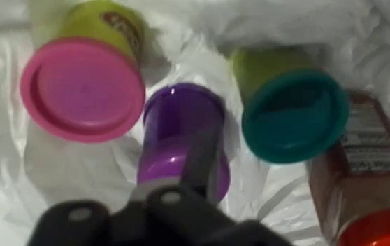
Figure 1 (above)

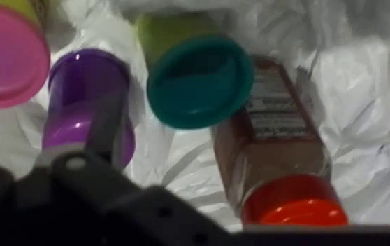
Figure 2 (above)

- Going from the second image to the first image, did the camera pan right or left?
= left
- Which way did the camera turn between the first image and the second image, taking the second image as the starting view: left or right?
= left
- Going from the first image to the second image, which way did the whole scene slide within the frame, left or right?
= left
